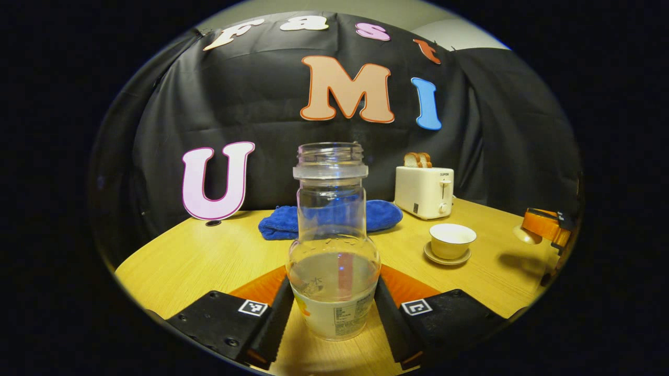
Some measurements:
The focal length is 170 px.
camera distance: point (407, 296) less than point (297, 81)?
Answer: Yep.
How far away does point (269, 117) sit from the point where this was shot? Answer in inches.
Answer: 19.4 in.
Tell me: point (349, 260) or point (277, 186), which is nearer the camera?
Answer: Point (349, 260).
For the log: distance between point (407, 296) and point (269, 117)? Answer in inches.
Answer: 24.1 in.
